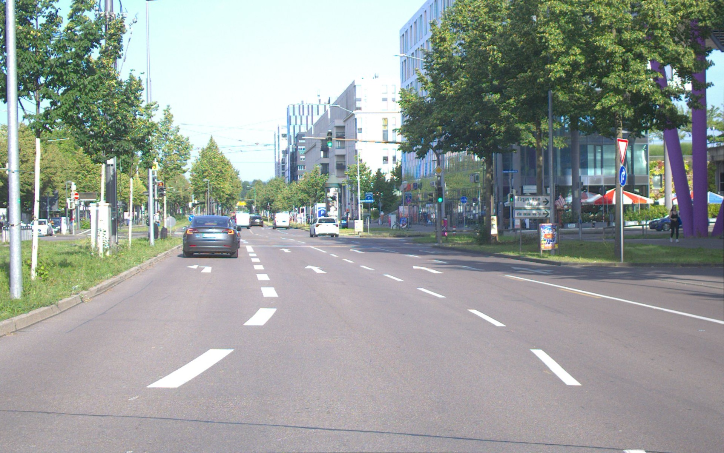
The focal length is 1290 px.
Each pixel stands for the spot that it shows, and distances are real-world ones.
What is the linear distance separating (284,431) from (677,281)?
20.6m

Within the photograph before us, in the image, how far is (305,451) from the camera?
7763mm

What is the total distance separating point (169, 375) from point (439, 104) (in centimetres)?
5040

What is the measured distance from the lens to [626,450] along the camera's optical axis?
306 inches

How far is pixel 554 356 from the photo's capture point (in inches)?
511

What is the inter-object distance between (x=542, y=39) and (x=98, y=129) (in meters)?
13.6

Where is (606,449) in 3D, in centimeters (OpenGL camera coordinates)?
(149, -137, -781)

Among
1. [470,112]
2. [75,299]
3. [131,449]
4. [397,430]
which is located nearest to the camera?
[131,449]

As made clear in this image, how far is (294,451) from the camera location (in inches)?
303

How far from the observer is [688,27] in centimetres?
3860

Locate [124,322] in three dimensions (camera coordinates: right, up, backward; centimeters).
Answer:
(-293, -124, -1611)

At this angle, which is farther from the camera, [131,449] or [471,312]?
[471,312]

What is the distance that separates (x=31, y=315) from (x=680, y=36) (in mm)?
25741

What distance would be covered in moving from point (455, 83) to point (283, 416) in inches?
1638

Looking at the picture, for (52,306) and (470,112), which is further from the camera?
(470,112)

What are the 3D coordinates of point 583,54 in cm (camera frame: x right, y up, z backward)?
(644, 479, -3721)

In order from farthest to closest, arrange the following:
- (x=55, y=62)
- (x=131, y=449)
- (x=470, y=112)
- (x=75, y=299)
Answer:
1. (x=470, y=112)
2. (x=55, y=62)
3. (x=75, y=299)
4. (x=131, y=449)

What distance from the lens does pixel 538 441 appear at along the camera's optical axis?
810 cm

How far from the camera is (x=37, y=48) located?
23141mm

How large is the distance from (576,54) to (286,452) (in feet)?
102

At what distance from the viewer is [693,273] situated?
30.0m

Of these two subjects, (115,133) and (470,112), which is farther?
(470,112)

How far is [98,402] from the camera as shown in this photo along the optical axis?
31.1 feet
